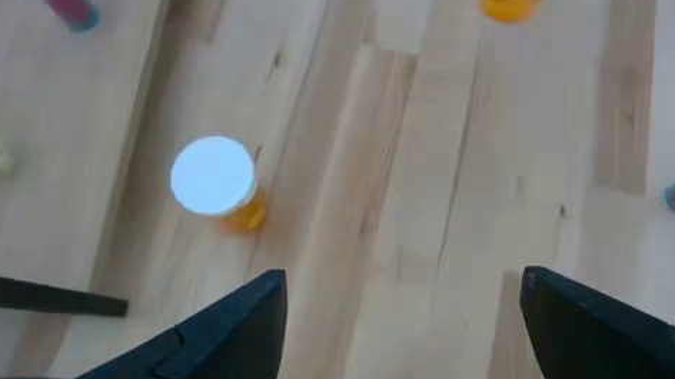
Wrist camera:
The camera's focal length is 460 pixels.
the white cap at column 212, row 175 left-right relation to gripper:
left
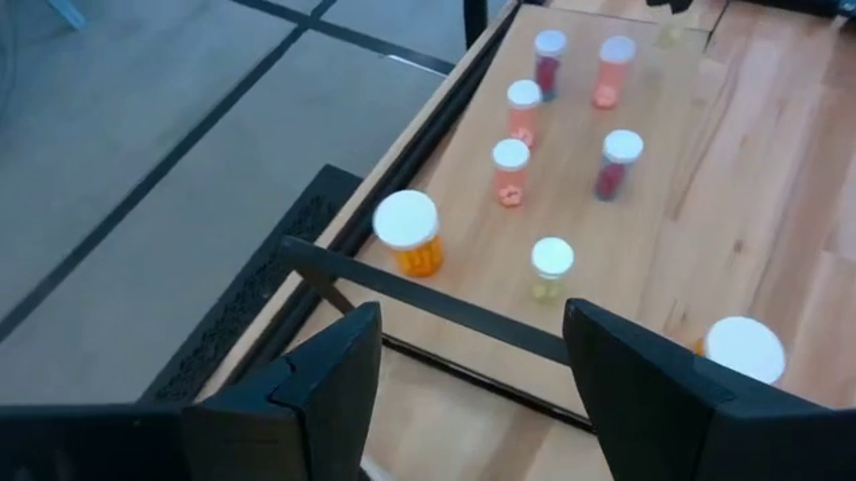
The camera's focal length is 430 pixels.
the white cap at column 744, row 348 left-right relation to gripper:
right
